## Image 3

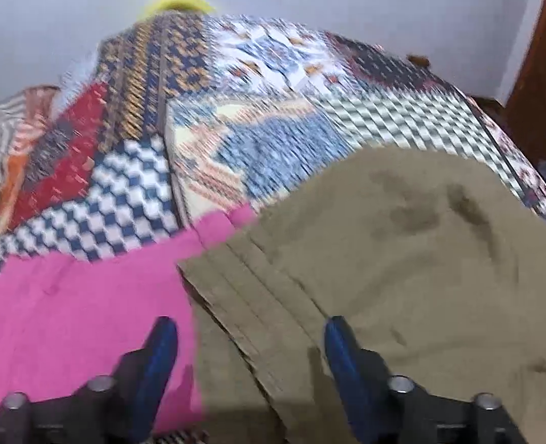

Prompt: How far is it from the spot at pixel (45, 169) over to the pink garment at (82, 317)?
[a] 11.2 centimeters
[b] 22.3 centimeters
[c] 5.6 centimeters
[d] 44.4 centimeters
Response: b

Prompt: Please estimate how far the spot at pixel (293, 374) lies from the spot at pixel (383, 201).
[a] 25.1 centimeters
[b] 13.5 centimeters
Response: b

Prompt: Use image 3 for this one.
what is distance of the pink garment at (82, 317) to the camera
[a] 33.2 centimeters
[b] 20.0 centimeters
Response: b

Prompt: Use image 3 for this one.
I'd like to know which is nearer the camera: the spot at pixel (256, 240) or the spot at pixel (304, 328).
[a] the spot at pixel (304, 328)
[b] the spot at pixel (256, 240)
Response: a

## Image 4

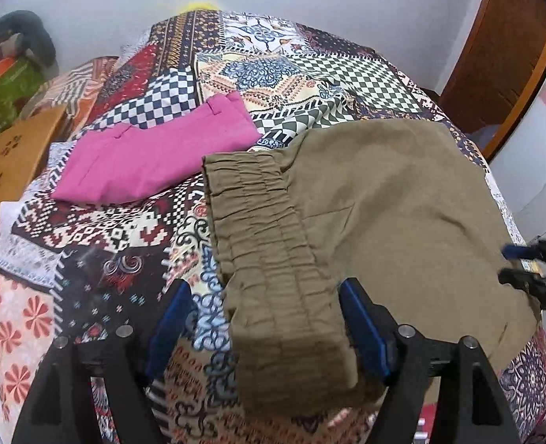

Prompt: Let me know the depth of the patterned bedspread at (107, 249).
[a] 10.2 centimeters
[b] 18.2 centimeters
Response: b

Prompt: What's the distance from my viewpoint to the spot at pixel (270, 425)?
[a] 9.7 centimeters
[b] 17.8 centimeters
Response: a

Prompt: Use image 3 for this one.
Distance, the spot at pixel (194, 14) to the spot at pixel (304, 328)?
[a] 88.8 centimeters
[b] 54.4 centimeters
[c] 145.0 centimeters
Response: b

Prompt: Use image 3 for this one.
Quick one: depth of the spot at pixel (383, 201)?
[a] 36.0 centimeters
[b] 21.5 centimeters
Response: b

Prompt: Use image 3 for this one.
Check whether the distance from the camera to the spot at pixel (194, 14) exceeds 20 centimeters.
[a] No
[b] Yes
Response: b

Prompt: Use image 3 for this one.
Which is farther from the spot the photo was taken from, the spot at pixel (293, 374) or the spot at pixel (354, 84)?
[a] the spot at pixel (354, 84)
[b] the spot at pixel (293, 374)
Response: a

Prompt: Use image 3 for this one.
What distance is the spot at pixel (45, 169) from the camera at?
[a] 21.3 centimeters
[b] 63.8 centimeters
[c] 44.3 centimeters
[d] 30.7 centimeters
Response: d

